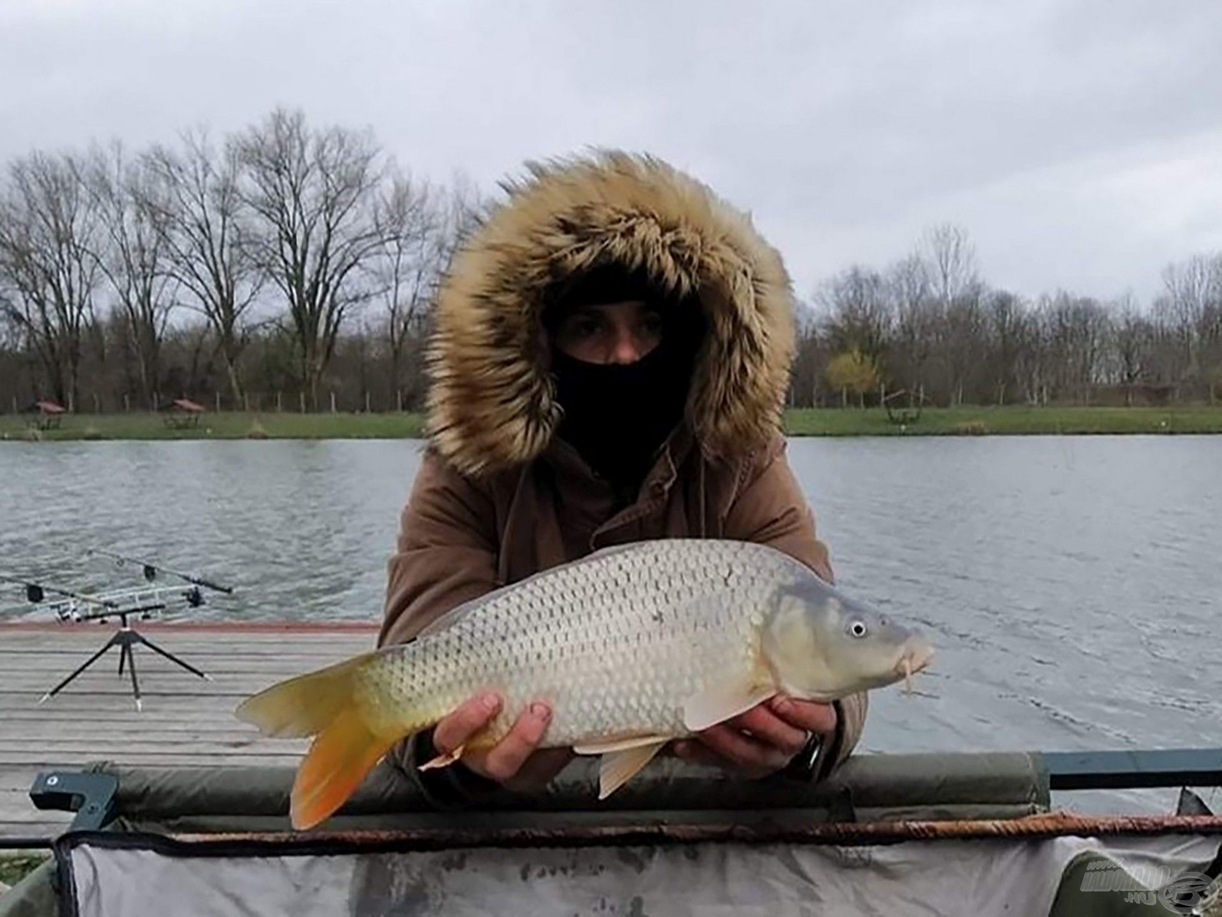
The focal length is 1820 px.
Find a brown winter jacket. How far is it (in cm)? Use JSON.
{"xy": [516, 417], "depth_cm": 176.6}
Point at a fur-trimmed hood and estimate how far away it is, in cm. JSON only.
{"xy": [582, 240], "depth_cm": 178.6}
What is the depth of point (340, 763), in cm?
150.1
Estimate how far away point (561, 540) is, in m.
1.816
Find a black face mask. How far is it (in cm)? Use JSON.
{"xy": [622, 410], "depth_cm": 187.1}
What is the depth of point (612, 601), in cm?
151.3
